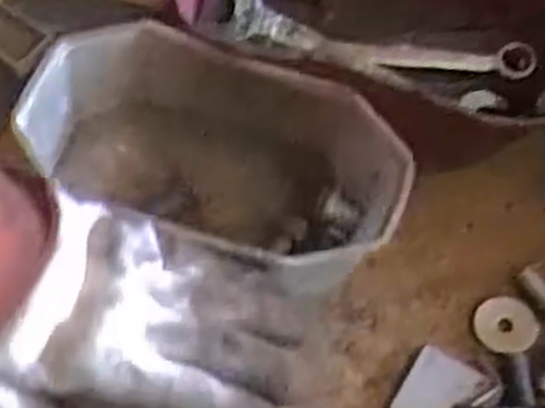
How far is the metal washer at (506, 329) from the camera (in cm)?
49.5
